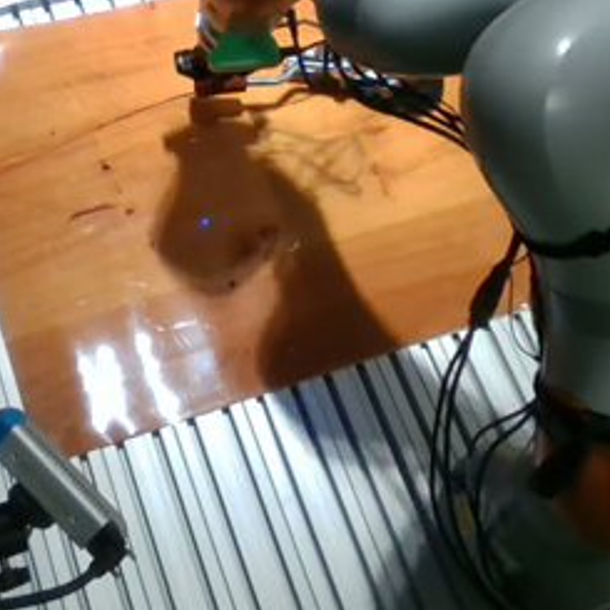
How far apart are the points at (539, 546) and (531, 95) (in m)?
0.565
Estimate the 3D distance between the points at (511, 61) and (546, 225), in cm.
13.7
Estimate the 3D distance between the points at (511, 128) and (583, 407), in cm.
27.5
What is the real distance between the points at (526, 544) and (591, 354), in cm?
32.7
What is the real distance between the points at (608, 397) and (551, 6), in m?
0.327
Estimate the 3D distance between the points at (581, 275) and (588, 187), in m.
0.098
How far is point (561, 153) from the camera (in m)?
0.803
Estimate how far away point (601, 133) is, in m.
0.804
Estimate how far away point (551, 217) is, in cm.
85.0
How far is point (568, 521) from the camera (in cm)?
96.7
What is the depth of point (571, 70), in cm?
78.8
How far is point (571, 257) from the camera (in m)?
0.882
